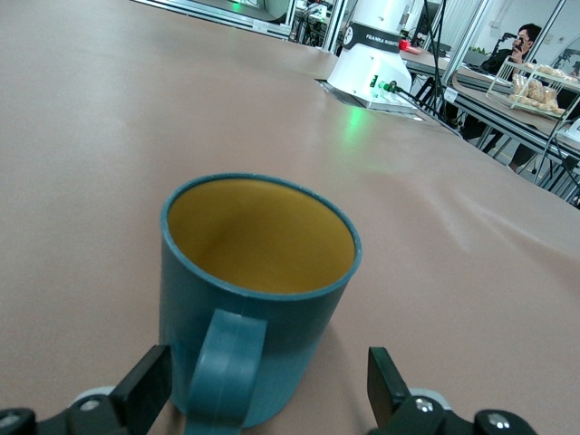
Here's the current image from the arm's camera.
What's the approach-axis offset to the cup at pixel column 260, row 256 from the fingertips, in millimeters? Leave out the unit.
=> 27
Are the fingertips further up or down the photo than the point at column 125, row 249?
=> Down
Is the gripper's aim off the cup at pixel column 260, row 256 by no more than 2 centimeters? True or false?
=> False
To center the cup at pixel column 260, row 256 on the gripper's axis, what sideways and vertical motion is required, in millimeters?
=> 7 to the left and 42 up
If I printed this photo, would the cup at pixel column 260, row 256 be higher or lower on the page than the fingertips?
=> Higher
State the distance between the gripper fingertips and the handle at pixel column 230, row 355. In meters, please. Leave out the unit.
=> 0.06
